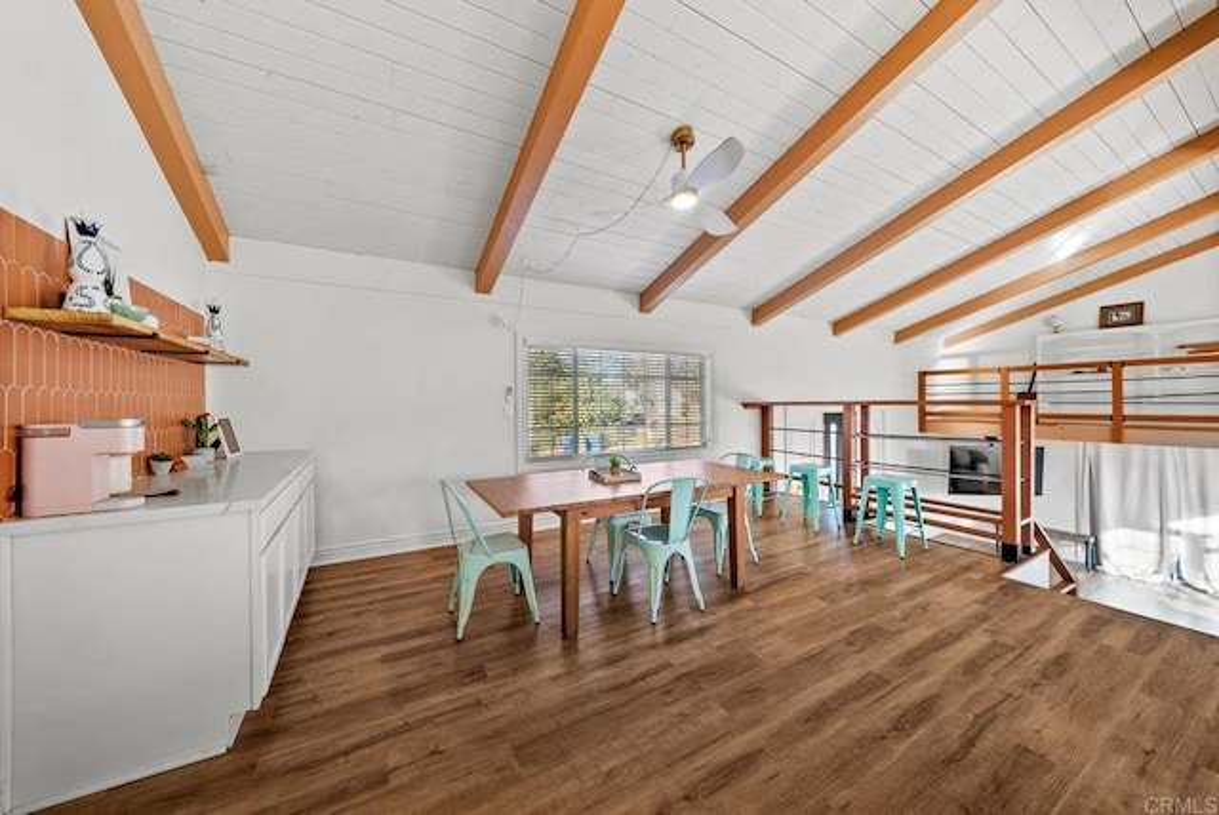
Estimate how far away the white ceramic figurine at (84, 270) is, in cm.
162.6
